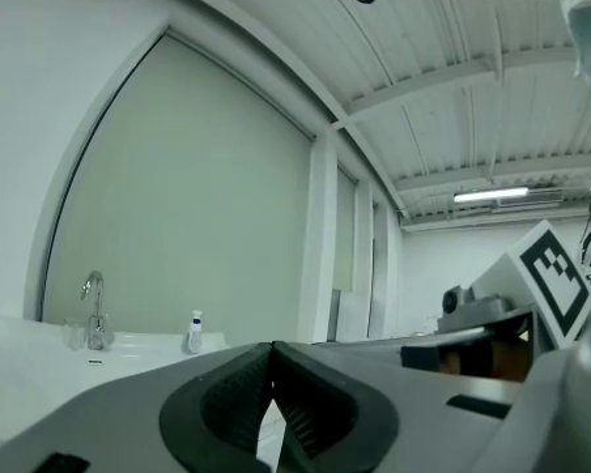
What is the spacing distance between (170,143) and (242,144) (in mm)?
461

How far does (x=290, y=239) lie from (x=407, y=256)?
10.368 feet

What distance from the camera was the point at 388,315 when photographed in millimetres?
2723

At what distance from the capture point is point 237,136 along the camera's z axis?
3.727 feet

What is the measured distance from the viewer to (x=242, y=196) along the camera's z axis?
1122 millimetres

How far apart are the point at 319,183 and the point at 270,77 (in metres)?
0.912

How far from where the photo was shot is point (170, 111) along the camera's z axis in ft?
2.647

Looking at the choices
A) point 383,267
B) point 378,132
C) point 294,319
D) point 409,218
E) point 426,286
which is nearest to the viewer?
point 294,319

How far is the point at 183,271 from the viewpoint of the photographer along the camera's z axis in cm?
80.5

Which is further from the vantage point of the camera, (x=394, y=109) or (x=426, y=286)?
(x=426, y=286)

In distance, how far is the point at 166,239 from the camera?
76.2 cm

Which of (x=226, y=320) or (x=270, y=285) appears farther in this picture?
(x=270, y=285)

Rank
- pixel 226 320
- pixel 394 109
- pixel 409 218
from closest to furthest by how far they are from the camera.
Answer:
pixel 226 320
pixel 394 109
pixel 409 218

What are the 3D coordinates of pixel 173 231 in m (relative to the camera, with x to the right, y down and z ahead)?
(-0.549, -0.028, 0.789)

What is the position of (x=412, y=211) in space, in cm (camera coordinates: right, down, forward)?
(231.2, -52.5, 367.9)

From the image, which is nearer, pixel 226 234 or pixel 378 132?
pixel 226 234

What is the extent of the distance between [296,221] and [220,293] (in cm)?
78.9

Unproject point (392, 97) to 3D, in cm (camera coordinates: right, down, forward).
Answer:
(83.0, -116.2, 141.9)

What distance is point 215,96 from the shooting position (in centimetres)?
102.5

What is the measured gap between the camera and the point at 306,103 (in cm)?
151.8

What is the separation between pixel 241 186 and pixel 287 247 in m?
0.526

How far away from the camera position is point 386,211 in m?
3.040

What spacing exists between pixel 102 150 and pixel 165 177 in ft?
0.990
